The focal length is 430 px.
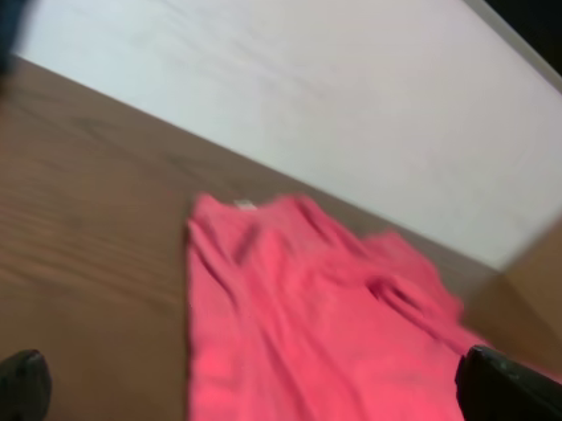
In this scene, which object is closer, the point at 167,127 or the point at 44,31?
the point at 44,31

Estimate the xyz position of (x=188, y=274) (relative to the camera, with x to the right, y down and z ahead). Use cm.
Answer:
(-8.3, 5.8, 38.0)

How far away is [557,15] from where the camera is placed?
704 mm

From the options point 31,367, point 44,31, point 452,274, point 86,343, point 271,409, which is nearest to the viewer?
point 31,367

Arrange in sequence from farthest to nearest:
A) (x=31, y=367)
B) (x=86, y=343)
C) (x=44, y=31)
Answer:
(x=44, y=31), (x=86, y=343), (x=31, y=367)

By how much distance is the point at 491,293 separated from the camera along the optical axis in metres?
0.90

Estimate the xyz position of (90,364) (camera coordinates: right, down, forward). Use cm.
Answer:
(-11.9, 9.7, 26.0)

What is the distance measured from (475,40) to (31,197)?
63.7 cm

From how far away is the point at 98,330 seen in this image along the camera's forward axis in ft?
0.92

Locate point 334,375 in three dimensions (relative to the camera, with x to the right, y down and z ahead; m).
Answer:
(0.049, 0.152, 0.396)

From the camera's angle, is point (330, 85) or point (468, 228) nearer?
point (330, 85)

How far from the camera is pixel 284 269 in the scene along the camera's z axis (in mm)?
476

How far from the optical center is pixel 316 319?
0.45 meters

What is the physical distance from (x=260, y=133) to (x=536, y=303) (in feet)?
2.49

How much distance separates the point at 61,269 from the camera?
30.1 cm

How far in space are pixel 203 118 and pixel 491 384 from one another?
0.57 m

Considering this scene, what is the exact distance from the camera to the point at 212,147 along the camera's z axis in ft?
2.06

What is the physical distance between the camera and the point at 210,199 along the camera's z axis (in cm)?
47.6

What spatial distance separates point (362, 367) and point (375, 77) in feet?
1.37

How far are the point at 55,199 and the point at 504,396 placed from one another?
0.36 meters

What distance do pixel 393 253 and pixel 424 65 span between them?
29.6 cm

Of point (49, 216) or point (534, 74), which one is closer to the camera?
point (49, 216)

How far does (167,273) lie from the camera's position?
0.37 metres
